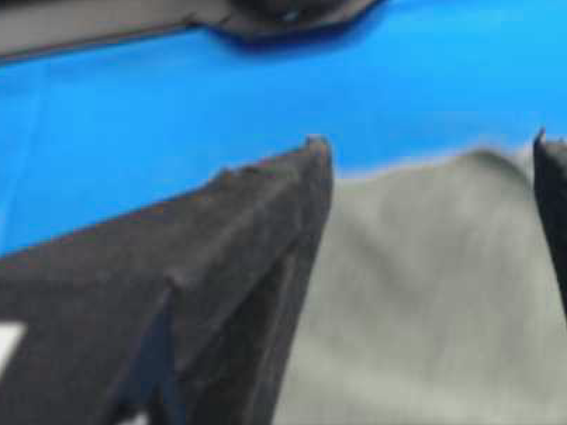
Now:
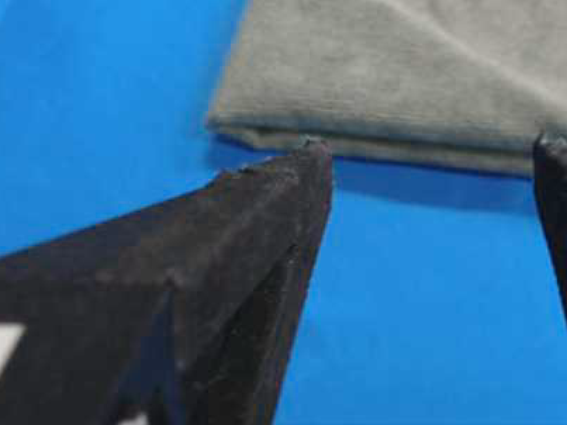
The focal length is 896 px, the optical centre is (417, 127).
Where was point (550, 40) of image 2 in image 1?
[440, 348]
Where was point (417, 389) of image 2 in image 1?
out of view
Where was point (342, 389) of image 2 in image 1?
out of view
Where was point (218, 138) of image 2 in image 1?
out of view
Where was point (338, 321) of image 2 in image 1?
out of view
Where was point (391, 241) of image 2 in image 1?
out of view
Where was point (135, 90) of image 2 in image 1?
out of view
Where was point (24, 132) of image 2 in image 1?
out of view
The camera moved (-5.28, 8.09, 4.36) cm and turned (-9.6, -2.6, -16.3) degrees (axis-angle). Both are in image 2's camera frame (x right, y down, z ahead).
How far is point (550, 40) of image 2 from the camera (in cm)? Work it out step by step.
Match in image 1: (440, 348)
Lens distortion: small
With the camera's turn undone = (440, 348) rotated by (9.6, 2.6, 16.3) degrees = (439, 199)
Parallax in y = 199 - 40 = 159 px
Pixels from centre = 199 - 127 = 72 px
Depth = (focal length * move down - pixels from centre * move ahead) / parallax = (896 * 8.09 - 72 * 4.36) / 159 = (7248.64 - 313.92) / 159 = 6934.72 / 159 = 43.6 cm
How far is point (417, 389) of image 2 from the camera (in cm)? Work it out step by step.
Match in image 1: out of view, so can't triangulate
Depth ≈ 31.3 cm
